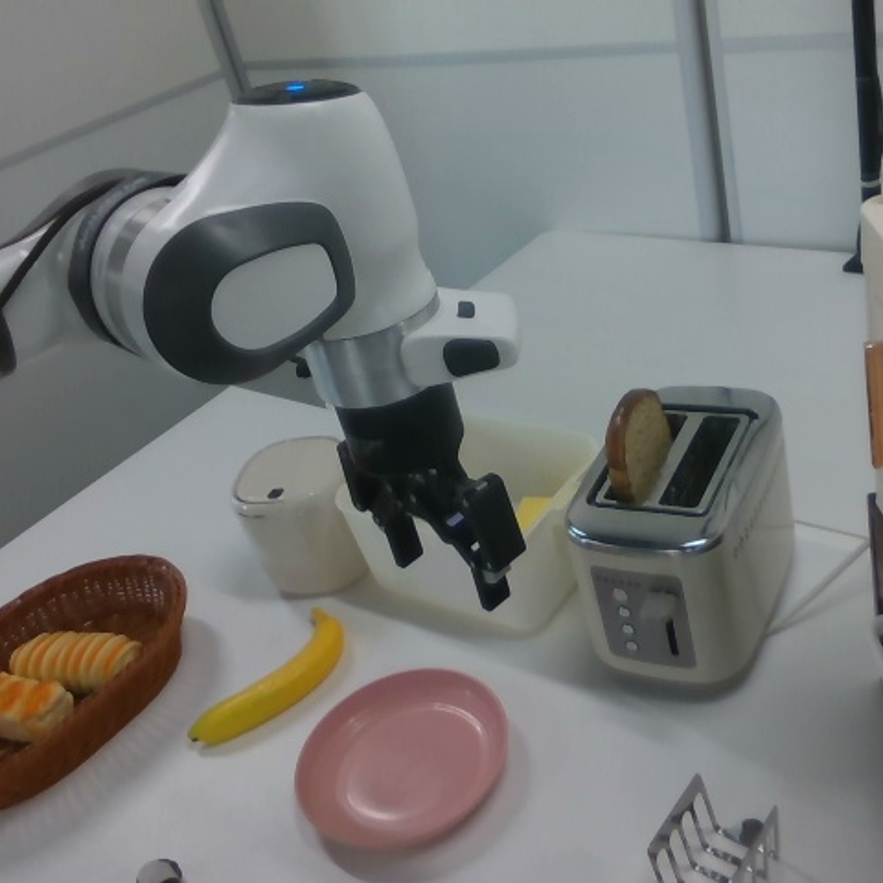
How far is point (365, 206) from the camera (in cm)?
59.8
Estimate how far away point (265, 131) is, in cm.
57.0
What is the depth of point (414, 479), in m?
0.716
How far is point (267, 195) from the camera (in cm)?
56.8
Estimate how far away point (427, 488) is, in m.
0.710
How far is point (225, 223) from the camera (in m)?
0.553
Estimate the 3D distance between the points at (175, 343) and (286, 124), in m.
0.125
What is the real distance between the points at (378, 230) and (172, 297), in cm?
12.1
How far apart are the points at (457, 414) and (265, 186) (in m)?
0.197
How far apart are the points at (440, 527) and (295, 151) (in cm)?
25.5
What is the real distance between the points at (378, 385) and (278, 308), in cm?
9.7
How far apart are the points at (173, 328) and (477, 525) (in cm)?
22.6
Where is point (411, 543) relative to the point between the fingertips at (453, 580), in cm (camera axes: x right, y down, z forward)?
-3.2, -2.3, 2.4
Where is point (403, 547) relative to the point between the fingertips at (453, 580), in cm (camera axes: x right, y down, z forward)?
-3.7, -2.1, 2.0
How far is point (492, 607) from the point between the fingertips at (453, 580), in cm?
5.0
